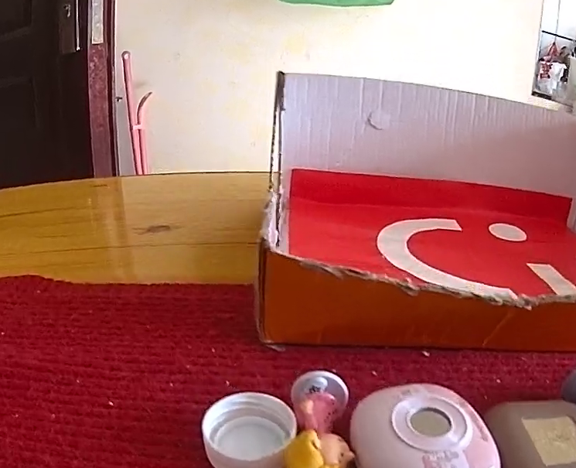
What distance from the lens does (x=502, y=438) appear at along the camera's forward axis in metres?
0.130

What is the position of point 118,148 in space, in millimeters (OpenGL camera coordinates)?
(-435, 238, -1175)

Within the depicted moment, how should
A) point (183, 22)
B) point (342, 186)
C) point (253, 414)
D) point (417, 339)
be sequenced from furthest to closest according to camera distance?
1. point (183, 22)
2. point (342, 186)
3. point (417, 339)
4. point (253, 414)

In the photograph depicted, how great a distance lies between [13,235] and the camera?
35.0 centimetres

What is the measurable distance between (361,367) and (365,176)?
0.219m

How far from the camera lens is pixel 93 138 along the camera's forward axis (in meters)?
1.090

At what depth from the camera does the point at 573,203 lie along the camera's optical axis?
1.215ft

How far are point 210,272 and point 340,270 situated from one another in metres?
0.112

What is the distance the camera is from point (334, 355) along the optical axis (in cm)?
19.1

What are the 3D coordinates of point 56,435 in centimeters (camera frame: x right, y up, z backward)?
(-8.6, -6.7, -14.5)

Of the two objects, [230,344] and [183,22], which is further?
[183,22]

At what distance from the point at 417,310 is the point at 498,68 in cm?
148.2

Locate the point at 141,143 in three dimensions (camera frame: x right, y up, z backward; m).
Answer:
(-0.376, 0.249, -1.188)

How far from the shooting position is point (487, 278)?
10.59 inches

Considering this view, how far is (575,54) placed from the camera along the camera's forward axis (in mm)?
1264

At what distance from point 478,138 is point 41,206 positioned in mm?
398

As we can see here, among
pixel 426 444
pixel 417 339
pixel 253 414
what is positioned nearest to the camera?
pixel 426 444

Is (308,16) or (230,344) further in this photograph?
(308,16)

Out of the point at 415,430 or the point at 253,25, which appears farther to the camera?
the point at 253,25

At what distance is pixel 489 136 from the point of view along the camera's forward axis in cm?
37.2

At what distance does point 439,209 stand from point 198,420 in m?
0.291

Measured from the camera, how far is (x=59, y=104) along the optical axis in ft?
3.569

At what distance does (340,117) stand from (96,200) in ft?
0.744
